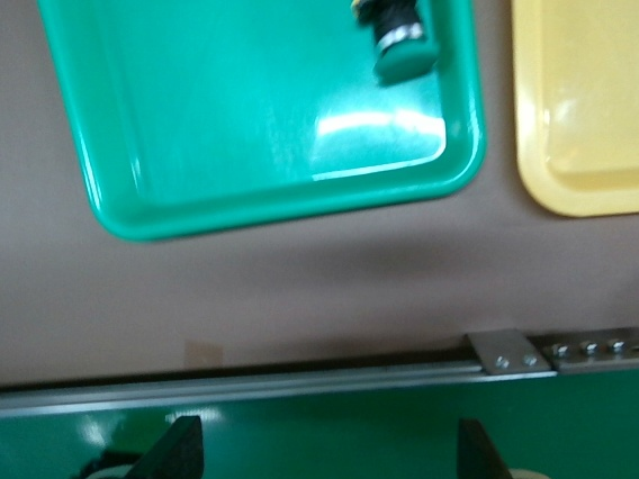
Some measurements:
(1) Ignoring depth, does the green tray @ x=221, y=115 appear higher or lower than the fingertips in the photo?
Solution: higher
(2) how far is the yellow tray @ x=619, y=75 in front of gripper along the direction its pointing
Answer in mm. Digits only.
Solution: 111
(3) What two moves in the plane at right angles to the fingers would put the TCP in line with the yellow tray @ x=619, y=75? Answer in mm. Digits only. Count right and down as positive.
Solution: 165, -165
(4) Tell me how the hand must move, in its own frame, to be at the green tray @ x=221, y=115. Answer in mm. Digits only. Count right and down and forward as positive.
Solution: -81, -147, 139
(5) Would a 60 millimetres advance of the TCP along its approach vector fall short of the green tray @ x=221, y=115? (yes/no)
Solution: yes
